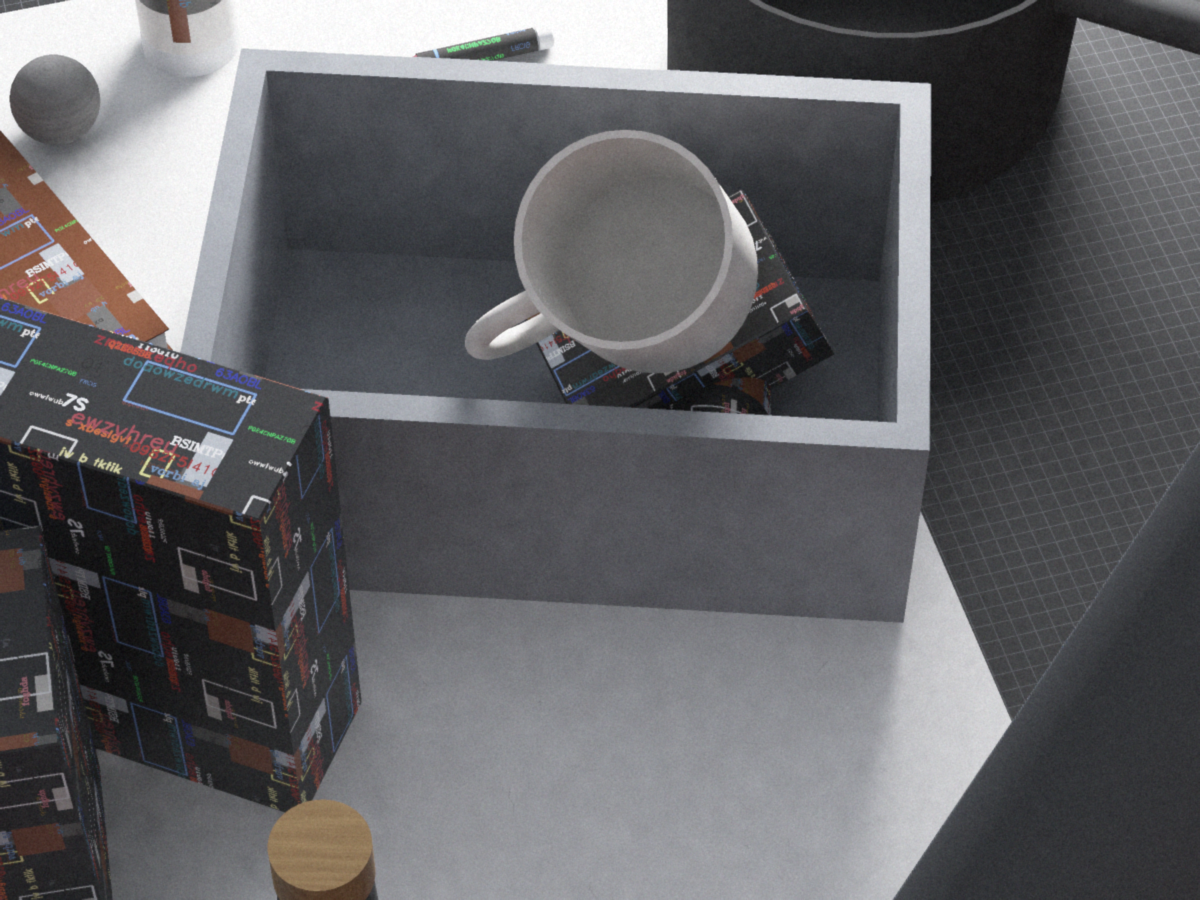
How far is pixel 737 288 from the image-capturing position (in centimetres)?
119.2

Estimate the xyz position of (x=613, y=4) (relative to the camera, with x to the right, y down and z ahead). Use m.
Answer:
(0.007, -0.222, 1.493)

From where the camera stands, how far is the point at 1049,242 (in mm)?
1400

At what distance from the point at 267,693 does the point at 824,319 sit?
1.168 feet

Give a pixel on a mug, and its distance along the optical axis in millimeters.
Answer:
(626, 257), 1259 millimeters

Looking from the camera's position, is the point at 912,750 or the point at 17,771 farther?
the point at 912,750

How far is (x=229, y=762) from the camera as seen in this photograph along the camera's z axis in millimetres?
1192

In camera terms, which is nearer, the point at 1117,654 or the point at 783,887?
the point at 1117,654

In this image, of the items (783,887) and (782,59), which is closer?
(783,887)

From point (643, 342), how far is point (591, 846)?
207 millimetres

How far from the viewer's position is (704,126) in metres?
1.305

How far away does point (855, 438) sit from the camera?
3.855 feet

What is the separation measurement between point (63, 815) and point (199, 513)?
119 millimetres

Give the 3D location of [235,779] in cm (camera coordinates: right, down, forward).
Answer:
(-14.6, 13.2, 120.2)

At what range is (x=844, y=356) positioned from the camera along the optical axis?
1.351 meters

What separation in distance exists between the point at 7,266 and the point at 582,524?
31.8 centimetres

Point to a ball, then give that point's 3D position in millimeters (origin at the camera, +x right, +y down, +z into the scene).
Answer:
(54, 99), at (-255, -164, 1400)

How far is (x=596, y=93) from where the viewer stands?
1294mm

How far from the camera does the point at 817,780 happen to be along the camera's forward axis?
4.001 feet
